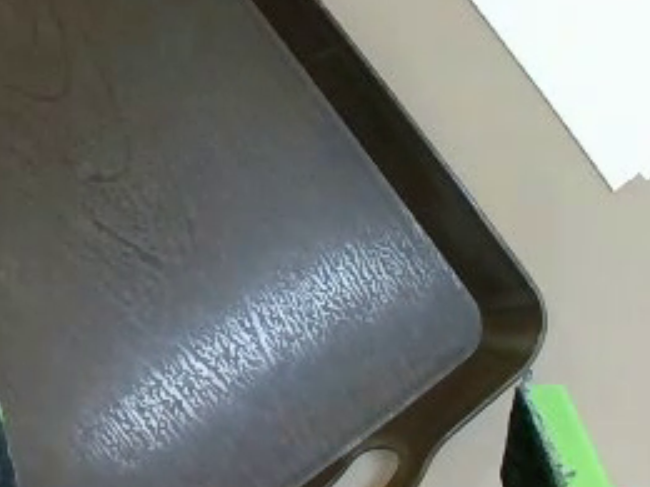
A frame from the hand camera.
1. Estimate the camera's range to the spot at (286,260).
That's 43.0 cm.
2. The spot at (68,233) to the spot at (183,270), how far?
It comes to 5.6 cm.
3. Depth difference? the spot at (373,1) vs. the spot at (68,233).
8.0 cm behind.
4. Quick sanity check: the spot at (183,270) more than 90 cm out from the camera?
No.
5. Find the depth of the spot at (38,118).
Its depth is about 41.8 cm.
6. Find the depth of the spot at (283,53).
Estimated at 45.9 cm.
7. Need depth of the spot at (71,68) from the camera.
The camera is 42.9 cm from the spot at (71,68).
